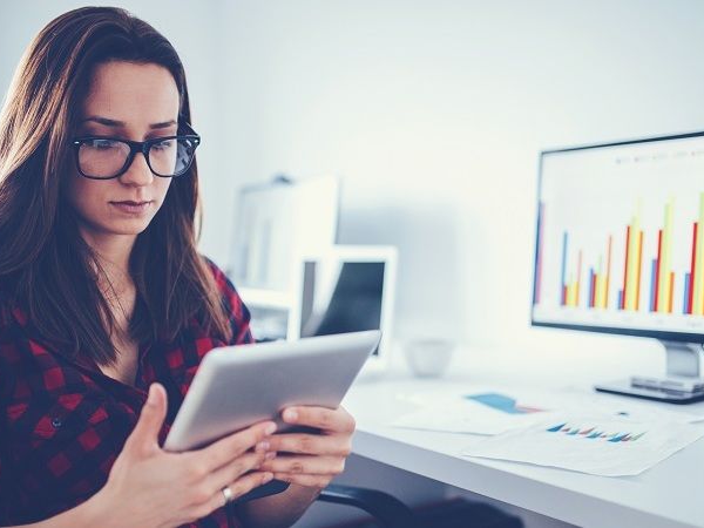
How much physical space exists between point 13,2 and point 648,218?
1.84 m

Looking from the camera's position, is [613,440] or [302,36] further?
[302,36]

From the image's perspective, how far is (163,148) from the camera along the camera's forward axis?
96 cm

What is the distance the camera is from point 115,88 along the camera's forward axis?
909 millimetres

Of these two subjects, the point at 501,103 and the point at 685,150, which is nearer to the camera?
the point at 685,150

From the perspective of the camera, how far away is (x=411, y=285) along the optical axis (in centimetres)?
187

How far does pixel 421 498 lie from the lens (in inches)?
58.0

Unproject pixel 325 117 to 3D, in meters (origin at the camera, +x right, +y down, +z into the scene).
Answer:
(-0.08, -0.44, 2.11)

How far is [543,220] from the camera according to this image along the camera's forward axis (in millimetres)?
1362

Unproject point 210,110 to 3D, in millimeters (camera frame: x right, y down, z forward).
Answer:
(-507, -550, 2526)

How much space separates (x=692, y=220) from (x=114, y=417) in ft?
3.11

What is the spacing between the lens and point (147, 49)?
952mm

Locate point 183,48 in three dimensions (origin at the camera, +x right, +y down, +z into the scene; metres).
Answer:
(-0.58, -0.74, 2.43)

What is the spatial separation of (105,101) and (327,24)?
1.32 metres

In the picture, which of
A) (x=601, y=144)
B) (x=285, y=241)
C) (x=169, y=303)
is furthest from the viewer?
(x=285, y=241)

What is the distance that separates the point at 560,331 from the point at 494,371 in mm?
195

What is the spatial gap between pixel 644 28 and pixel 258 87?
135 centimetres

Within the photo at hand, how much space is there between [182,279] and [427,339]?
0.58 meters

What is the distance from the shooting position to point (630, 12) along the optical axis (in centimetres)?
142

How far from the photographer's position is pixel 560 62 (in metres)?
1.54

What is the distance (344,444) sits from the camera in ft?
2.64

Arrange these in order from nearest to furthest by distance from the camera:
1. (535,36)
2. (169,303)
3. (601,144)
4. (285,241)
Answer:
(169,303) → (601,144) → (535,36) → (285,241)

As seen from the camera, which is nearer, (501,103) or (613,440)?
(613,440)
